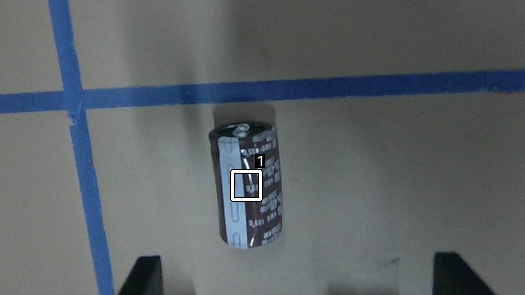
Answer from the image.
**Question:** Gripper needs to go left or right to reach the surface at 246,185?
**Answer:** Horizontally, the surface at 246,185 is offset from the gripper to the left.

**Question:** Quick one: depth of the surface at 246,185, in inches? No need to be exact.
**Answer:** The distance between the lens and the surface at 246,185 is 7 inches.

